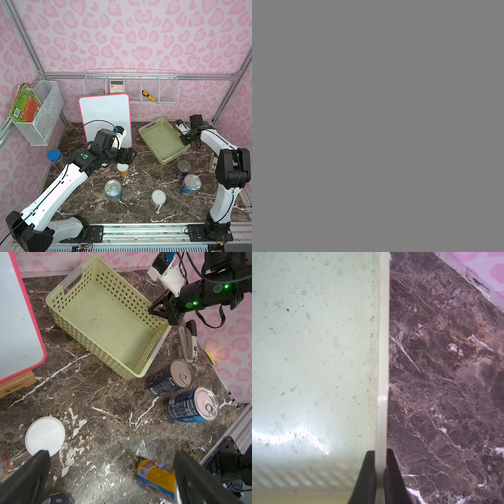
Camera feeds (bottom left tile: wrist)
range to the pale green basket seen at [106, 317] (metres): 0.468
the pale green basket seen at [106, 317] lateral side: left
